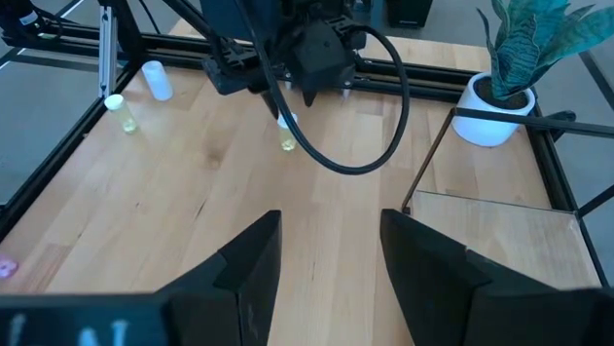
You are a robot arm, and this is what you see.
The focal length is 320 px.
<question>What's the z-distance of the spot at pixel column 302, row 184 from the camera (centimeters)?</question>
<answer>45.7</answer>
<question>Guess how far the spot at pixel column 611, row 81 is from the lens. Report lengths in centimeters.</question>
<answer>212.6</answer>
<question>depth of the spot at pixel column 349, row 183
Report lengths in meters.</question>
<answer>0.460</answer>
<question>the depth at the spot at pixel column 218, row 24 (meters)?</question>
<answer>0.240</answer>
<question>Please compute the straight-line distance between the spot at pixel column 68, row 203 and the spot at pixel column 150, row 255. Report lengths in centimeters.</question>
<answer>15.6</answer>
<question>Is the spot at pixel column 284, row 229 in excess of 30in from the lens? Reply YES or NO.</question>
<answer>NO</answer>
